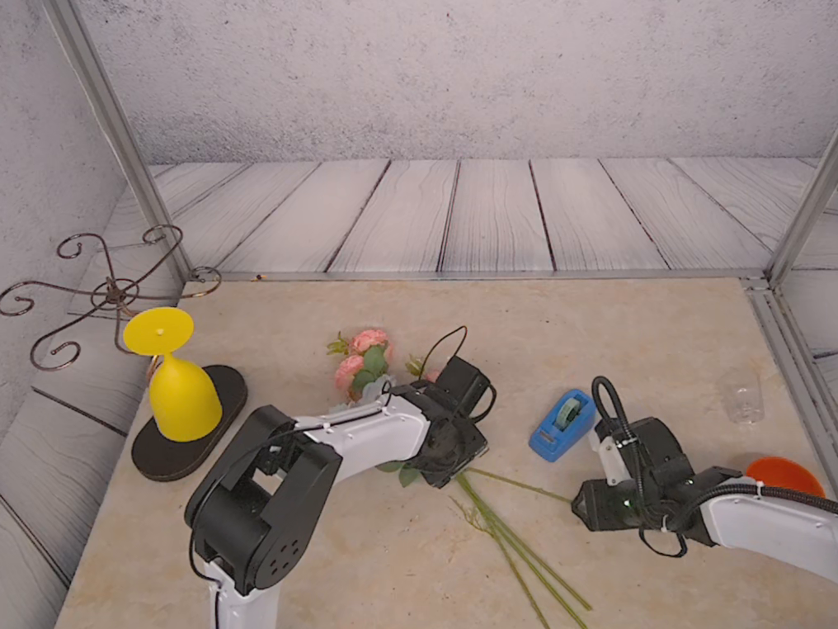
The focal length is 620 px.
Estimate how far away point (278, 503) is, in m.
0.51
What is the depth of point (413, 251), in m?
1.23
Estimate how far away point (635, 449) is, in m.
0.74
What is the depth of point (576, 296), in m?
1.21
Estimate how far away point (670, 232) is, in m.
1.21
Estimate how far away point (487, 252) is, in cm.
123.5
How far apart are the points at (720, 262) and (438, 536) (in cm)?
80.7
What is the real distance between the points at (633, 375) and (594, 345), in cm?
9.0
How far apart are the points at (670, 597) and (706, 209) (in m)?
0.69
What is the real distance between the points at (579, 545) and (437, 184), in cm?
64.6
